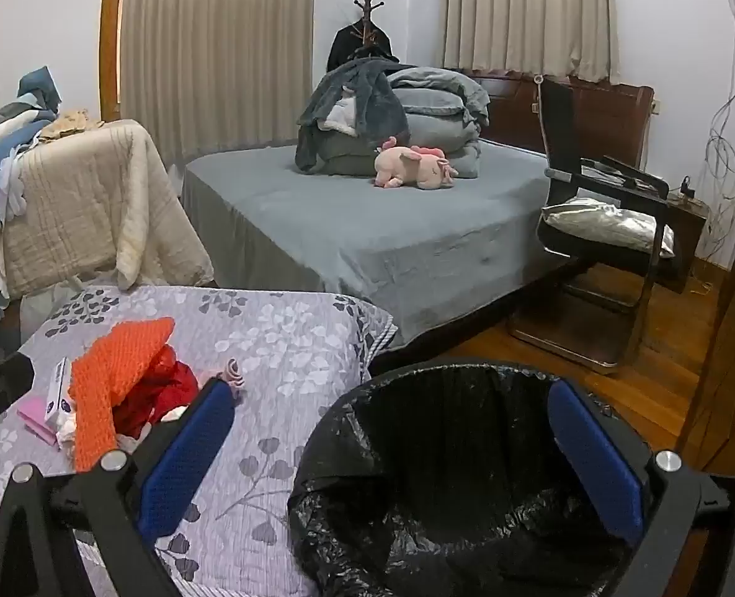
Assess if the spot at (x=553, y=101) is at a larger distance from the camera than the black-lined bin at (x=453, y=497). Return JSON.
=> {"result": true}
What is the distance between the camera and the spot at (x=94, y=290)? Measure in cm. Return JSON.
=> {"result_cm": 62.0}
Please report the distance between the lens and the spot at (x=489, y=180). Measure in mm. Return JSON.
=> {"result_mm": 1472}
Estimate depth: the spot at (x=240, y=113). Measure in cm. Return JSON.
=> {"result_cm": 241.6}
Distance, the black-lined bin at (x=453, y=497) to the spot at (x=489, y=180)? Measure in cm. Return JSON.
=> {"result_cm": 134.2}
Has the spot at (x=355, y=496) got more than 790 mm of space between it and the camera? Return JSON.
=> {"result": false}
